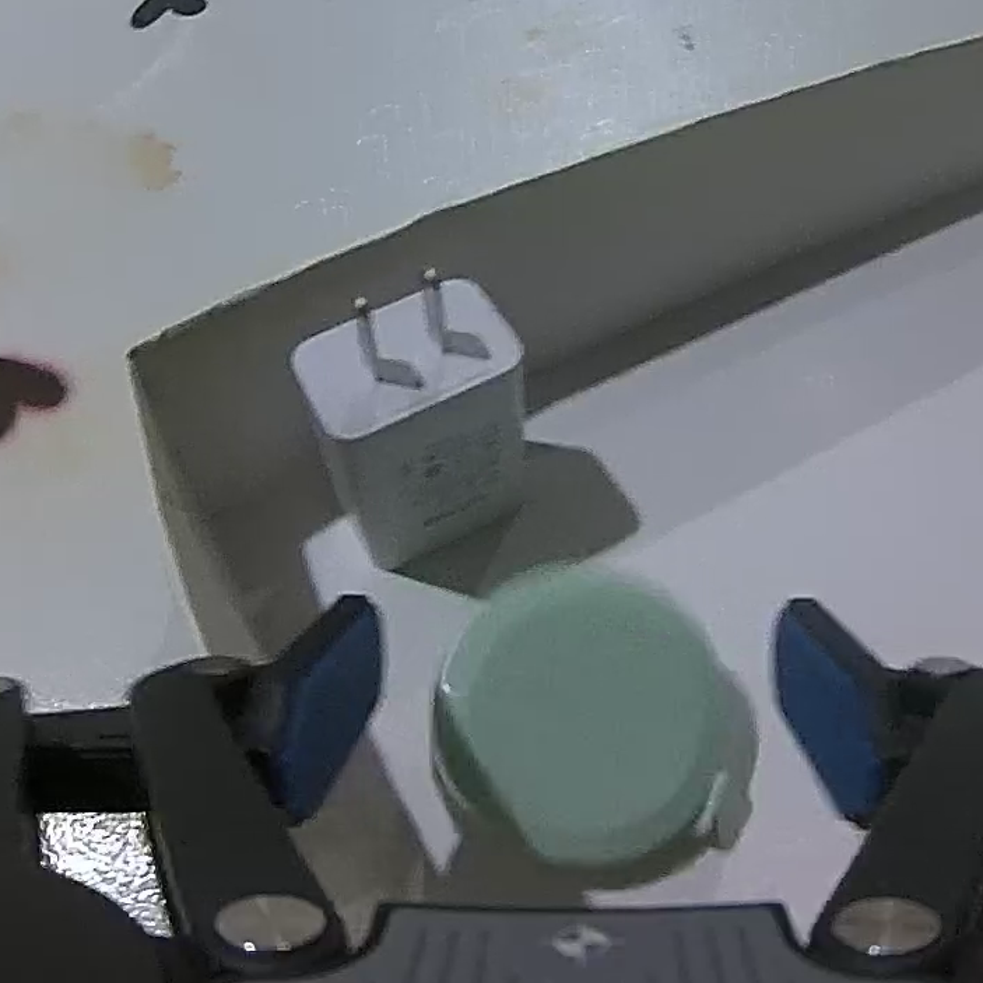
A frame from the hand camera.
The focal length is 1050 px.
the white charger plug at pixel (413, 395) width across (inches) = 1.4
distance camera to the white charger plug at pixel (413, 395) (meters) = 0.170
